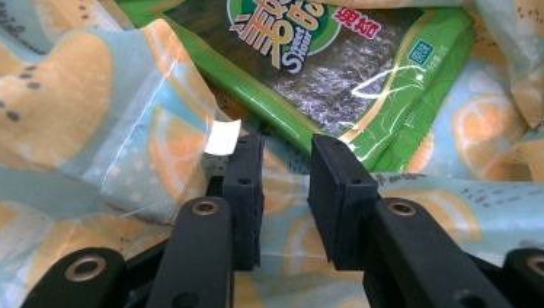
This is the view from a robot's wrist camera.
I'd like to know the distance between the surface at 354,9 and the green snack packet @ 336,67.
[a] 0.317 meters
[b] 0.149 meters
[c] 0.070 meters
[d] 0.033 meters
d
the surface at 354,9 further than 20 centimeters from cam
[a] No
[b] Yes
a
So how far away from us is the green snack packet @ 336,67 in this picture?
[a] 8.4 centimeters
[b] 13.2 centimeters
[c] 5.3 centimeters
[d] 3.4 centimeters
b
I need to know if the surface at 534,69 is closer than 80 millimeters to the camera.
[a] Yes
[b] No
b
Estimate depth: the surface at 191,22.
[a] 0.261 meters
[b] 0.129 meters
b
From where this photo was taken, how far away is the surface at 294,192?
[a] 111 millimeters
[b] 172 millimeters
a
